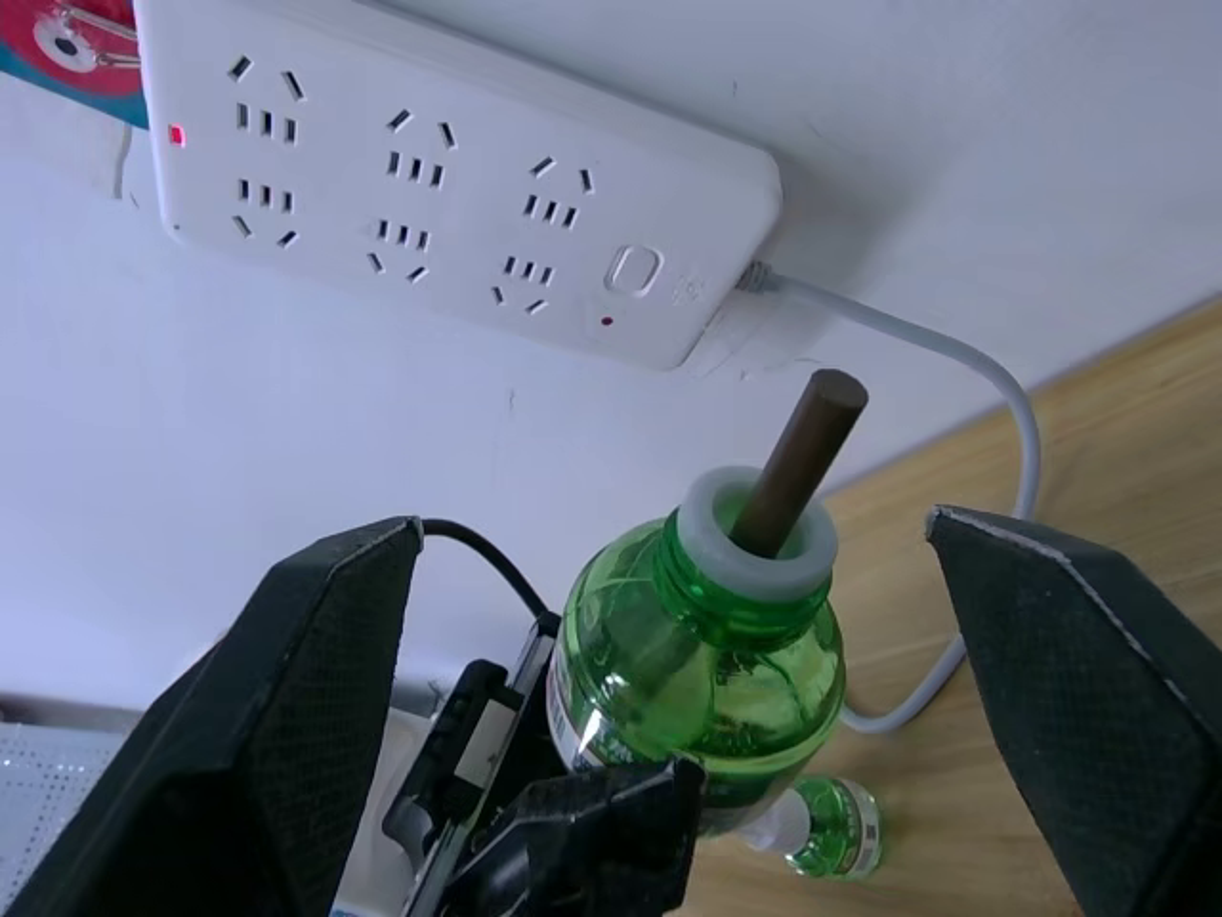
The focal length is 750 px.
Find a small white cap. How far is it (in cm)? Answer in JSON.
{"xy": [783, 830], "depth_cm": 34.3}
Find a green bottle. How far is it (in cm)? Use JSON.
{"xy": [825, 826], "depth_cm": 35.3}
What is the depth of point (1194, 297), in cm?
29.3
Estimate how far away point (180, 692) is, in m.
0.064
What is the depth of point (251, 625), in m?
0.069
